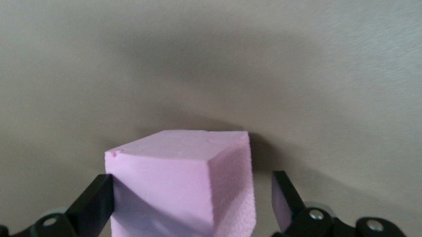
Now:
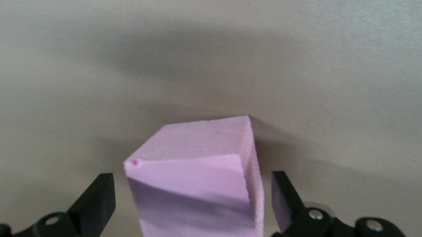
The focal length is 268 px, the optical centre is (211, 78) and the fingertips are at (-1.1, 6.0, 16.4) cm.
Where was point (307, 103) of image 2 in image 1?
[311, 119]
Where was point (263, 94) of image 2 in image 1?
[267, 105]
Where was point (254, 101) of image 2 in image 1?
[257, 112]
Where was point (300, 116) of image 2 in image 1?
[303, 132]
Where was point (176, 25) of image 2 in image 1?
[189, 17]
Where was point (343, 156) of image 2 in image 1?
[342, 174]
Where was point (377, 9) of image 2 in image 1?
[400, 33]
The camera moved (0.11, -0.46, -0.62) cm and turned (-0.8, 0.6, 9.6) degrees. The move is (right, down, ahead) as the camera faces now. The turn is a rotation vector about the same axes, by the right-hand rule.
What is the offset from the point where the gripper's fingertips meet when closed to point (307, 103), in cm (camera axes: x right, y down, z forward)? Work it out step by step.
Match in image 1: (311, 119)
Lens distortion: small
With the camera's turn undone = (311, 119) rotated by (0.8, -0.6, -9.6) degrees = (313, 98)
Parallax in x = 313 - 307 = 6 px, too small to triangulate
Depth ≈ 17.2 cm
Right of the camera = (x - centre x) × depth / focal length = (307 - 211) × 17.2 / 268 = 6.2 cm
Down from the camera = (y - centre y) × depth / focal length = (103 - 78) × 17.2 / 268 = 1.6 cm
From the fingertips = (right, down, depth) - fingertips = (6.2, 1.6, 17.2) - (-1.1, 6.0, 16.4) = (7.3, -4.4, 0.8) cm
If I closed now, would that point be between the fingertips? no
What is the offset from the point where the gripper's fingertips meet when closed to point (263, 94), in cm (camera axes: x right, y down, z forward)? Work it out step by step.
Match in image 1: (267, 105)
Lens distortion: small
With the camera's turn undone = (267, 105) rotated by (0.8, -0.6, -9.6) degrees = (267, 92)
Parallax in x = 267 - 263 = 4 px, too small to triangulate
Depth ≈ 17.8 cm
Right of the camera = (x - centre x) × depth / focal length = (263 - 211) × 17.8 / 268 = 3.5 cm
Down from the camera = (y - centre y) × depth / focal length = (94 - 78) × 17.8 / 268 = 1.1 cm
From the fingertips = (right, down, depth) - fingertips = (3.5, 1.1, 17.8) - (-1.1, 6.0, 16.4) = (4.6, -4.9, 1.4) cm
If I closed now, would that point be between the fingertips? no
